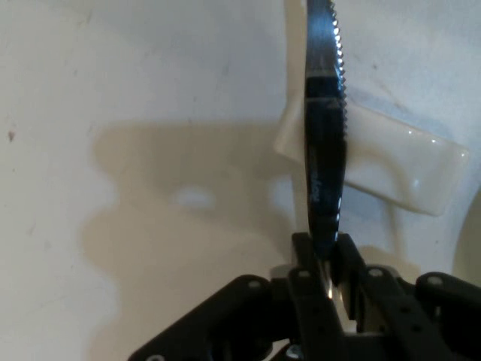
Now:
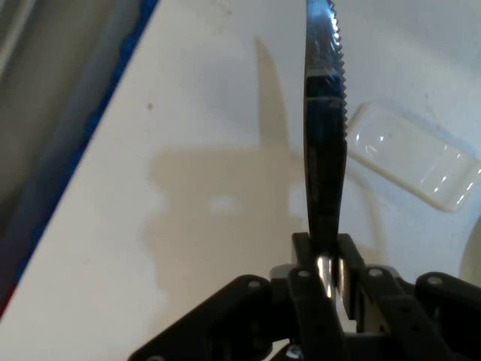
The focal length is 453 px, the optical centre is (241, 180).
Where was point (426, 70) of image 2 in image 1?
[369, 32]
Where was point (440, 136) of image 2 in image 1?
[401, 117]
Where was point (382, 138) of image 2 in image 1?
hidden
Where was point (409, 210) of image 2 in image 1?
[380, 220]
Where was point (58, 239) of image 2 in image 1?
out of view
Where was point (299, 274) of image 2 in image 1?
on the gripper
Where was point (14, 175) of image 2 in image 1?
out of view
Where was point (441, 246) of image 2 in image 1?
[427, 258]
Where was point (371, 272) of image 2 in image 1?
on the gripper
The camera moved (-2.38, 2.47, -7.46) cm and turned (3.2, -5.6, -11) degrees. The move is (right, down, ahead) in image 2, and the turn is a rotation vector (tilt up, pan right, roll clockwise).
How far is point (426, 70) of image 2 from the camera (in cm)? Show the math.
Match in image 1: (369, 32)
Lens distortion: small
With the camera's turn undone = (369, 32) rotated by (-3.2, 5.6, 11) degrees = (440, 86)
Shift in y = 86 - 70 = 16 px
Pixels from centre = 86 - 180 = -94 px
Depth = (focal length * move down - pixels from centre * move ahead) / shift = (453 * 2.47 - (-94) * (-7.46)) / 16 = (1118.91 - 701.24) / 16 = 417.67 / 16 = 26.1 cm
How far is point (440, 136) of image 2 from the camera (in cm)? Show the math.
Match in image 1: (401, 117)
Lens distortion: small
With the camera's turn undone = (401, 117) rotated by (-3.2, 5.6, 11) degrees = (459, 178)
Shift in y = 178 - 136 = 42 px
Pixels from centre = 178 - 180 = -2 px
Depth = (focal length * move down - pixels from centre * move ahead) / shift = (453 * 2.47 - (-2) * (-7.46)) / 42 = (1118.91 - 14.92) / 42 = 1103.99 / 42 = 26.3 cm
